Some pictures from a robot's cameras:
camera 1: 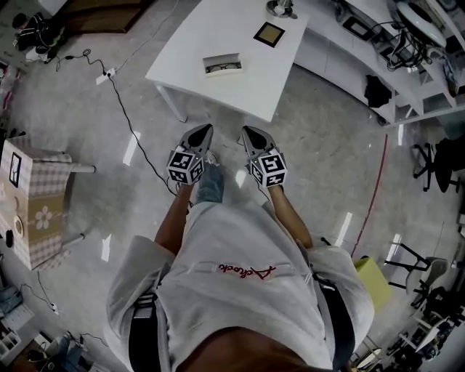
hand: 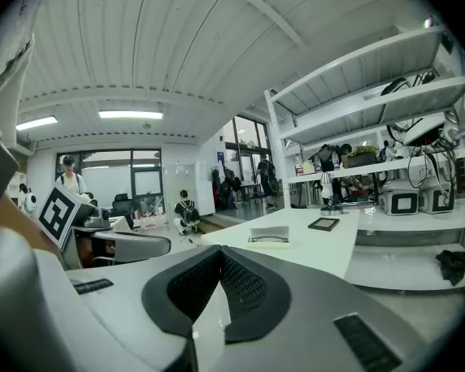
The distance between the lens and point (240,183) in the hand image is 4.42 m.
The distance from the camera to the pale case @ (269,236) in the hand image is 0.46 m.
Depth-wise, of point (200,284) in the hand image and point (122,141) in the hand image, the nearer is point (200,284) in the hand image.
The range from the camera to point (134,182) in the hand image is 2.98 m.
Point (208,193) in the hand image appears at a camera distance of 3.65 m.
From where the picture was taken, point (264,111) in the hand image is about 5.97 m away.
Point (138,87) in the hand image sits 1.36 m from the camera.
